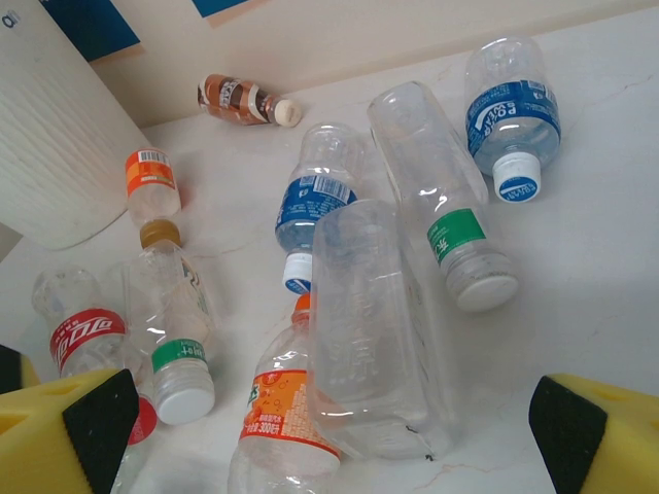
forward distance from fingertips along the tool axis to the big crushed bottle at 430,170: 21.7 cm
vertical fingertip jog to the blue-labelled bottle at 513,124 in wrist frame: Up: 2.2 cm
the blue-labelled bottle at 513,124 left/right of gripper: Right
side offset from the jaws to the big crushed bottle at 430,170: Right: 7.1 cm
